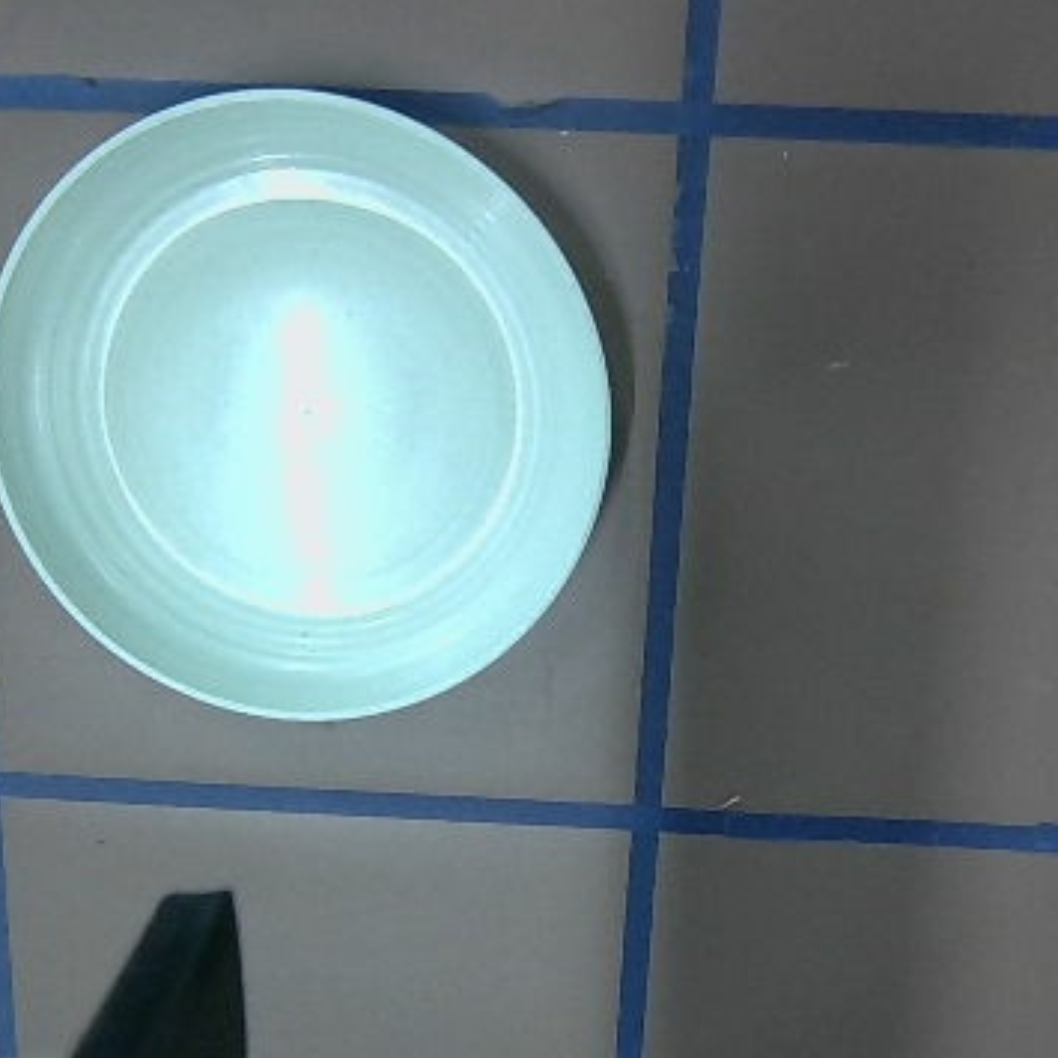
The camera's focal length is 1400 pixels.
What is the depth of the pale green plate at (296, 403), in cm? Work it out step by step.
Real size ≈ 19.8 cm
Edge pixels: (293, 90), (293, 719)
Apparent size = 719 − 90 = 629 px
Depth = focal length × real size / apparent size = 1400 × 19.8 / 629 = 44.1 cm
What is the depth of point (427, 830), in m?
0.500
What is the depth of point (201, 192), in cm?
42.7
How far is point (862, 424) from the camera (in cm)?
45.2
